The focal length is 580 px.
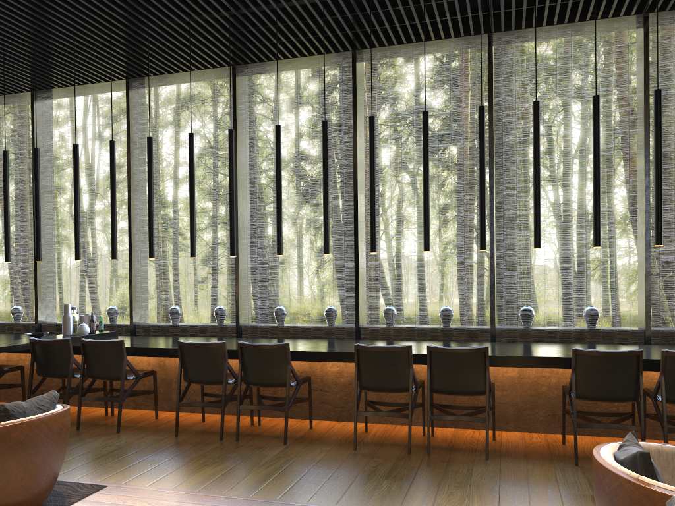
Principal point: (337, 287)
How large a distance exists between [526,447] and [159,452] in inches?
113

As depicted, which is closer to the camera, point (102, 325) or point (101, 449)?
point (101, 449)

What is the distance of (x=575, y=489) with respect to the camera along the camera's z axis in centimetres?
366

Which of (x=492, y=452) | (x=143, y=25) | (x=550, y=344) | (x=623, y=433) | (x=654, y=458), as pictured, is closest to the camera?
(x=654, y=458)

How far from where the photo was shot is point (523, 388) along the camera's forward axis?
5020mm

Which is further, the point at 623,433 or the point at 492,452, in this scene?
the point at 623,433

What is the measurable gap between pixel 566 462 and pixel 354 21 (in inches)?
179

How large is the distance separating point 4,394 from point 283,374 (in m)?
3.76

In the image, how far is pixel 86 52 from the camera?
6593 millimetres

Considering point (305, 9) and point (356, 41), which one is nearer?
point (305, 9)

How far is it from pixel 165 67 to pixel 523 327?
17.0 feet

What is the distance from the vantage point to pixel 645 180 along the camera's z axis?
5810 mm

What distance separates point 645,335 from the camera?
5.83 metres

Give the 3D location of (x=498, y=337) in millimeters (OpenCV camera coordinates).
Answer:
(1739, 541, 6297)

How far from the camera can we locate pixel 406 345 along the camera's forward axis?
177 inches

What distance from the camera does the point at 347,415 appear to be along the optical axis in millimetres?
5463

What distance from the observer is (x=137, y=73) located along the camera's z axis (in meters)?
7.34

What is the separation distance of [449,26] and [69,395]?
212 inches

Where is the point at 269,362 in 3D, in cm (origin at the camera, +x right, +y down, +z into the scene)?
(-56, 62, 485)

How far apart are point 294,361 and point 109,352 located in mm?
1687

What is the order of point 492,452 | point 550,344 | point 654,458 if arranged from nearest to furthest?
1. point 654,458
2. point 492,452
3. point 550,344

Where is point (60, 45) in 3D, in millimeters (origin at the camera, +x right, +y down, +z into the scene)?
(-3016, -2645, 6364)

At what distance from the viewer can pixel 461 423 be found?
5170 millimetres
